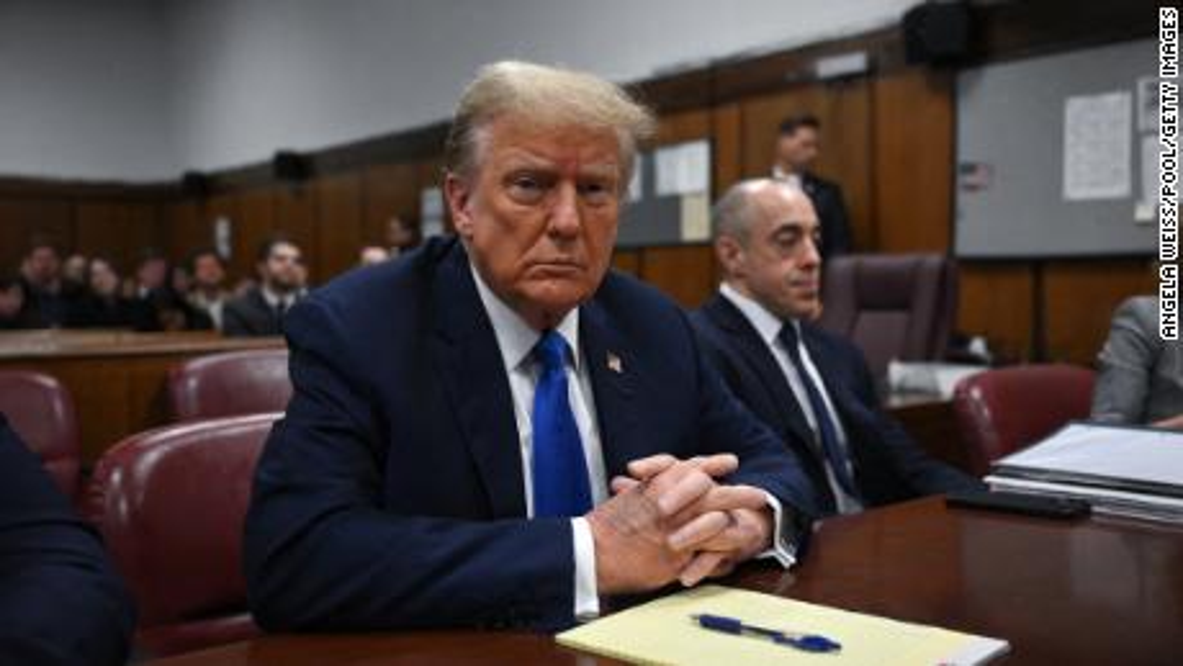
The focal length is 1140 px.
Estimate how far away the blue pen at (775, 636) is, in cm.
107.5
